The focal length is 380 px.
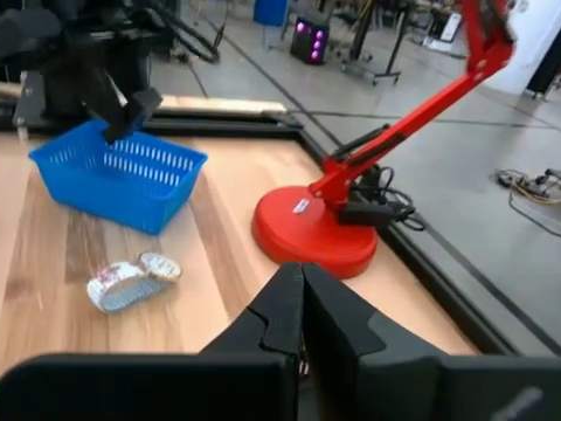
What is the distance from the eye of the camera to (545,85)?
223.55 inches

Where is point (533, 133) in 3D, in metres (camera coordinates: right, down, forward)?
(2.855, -0.865, 4.391)

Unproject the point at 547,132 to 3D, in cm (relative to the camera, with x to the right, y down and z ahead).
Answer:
(311.7, -90.9, 454.8)

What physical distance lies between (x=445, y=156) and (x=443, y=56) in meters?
3.236

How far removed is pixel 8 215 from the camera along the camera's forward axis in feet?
1.213

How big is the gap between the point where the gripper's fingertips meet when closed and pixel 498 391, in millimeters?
74

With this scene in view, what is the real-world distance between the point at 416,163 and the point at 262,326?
327.3 cm

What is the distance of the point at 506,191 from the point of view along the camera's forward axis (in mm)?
3078

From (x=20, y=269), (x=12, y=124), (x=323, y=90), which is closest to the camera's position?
(x=20, y=269)

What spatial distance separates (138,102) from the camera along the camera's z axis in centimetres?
35.1

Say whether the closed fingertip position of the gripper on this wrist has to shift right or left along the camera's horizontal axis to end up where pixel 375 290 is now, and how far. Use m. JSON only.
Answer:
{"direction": "right", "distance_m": 0.095}

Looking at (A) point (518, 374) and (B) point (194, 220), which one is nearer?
(A) point (518, 374)

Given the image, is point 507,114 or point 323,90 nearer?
point 323,90

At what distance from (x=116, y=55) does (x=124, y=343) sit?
26.2 cm

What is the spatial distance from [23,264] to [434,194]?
2740 millimetres

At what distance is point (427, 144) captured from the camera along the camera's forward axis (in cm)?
354.0

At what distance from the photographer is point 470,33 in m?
0.386

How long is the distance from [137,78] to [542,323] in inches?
85.00

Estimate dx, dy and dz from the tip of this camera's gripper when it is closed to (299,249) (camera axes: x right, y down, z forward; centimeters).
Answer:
(1.4, 2.1, 28.4)

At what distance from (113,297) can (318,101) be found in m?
3.587

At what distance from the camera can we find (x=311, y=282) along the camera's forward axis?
0.090m

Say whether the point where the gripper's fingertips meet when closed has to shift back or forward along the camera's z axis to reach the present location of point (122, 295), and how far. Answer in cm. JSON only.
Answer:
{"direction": "forward", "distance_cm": 19.2}

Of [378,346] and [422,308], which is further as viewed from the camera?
[422,308]

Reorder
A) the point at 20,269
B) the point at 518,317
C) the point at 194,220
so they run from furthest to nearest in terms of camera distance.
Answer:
the point at 518,317
the point at 194,220
the point at 20,269

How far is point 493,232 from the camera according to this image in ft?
8.150

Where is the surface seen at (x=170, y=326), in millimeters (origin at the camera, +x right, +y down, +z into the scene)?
(-92, 96, 311)

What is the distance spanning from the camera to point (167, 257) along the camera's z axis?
0.375 metres
